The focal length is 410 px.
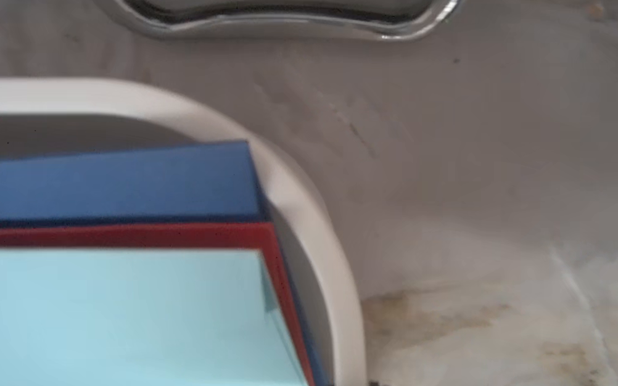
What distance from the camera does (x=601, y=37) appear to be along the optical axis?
0.11 metres

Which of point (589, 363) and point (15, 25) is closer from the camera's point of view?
point (589, 363)

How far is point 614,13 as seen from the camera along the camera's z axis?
0.362ft

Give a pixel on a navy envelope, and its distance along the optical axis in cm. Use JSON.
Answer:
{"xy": [27, 187], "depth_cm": 8.0}

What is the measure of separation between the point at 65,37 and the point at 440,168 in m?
0.13

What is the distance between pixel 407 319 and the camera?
0.14 m

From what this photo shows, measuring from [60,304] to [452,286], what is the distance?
0.11 metres

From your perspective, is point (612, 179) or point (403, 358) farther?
point (403, 358)

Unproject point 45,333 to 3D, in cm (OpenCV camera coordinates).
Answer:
(-6.7, 3.3, 11.7)

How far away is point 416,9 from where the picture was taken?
12.2 centimetres

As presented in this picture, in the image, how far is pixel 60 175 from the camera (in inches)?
3.05

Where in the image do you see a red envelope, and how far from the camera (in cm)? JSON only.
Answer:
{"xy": [27, 234], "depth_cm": 8.6}

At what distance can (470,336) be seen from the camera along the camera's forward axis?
13.7cm

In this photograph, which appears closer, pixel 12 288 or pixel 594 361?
pixel 12 288

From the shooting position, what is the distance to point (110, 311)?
0.11 metres

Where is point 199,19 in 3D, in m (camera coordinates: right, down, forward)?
(-0.033, -0.050, 0.131)

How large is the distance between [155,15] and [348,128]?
2.71 inches

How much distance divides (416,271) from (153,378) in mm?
87

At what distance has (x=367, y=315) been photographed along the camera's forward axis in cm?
14.3
